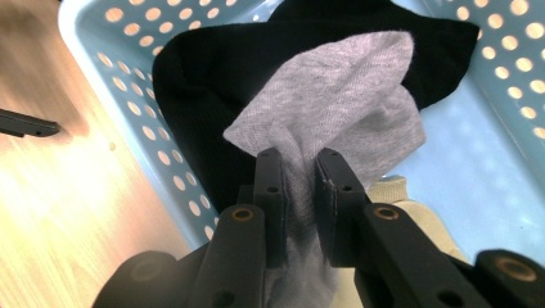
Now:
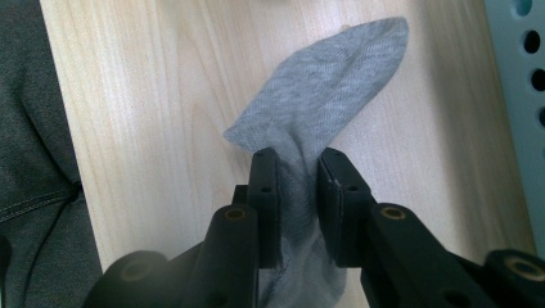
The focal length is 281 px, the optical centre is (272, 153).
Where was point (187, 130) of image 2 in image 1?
[43, 235]
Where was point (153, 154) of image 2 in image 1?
[28, 257]
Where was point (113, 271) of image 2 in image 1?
on the gripper
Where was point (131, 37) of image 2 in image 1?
out of view
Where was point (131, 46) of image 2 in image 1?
out of view
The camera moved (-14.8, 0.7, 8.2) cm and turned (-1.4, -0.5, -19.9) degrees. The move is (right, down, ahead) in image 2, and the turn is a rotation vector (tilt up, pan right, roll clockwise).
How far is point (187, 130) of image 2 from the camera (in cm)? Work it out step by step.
In image 1: (43, 235)
Lens distortion: small
With the camera's turn undone = (43, 235) rotated by (1.4, 0.5, 19.9) degrees = (35, 146)
Parallax in x = 35 - 187 = -152 px
Pixels from centre = 35 - 272 = -237 px
Depth = (focal length * move right - pixels from centre * move ahead) / parallax = (281 * (-14.8) - (-237) * 8.2) / (-152) = (-4158.8 - (-1943.4)) / (-152) = -2215.4 / (-152) = 14.6 cm
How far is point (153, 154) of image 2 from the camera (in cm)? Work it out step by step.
In image 1: (28, 257)
Lens distortion: small
With the camera's turn undone = (28, 257) rotated by (1.4, 0.5, 19.9) degrees = (14, 161)
Parallax in x = 14 - 153 = -139 px
Pixels from centre = 14 - 272 = -258 px
Depth = (focal length * move right - pixels from centre * move ahead) / parallax = (281 * (-14.8) - (-258) * 8.2) / (-139) = (-4158.8 - (-2115.6)) / (-139) = -2043.2 / (-139) = 14.7 cm
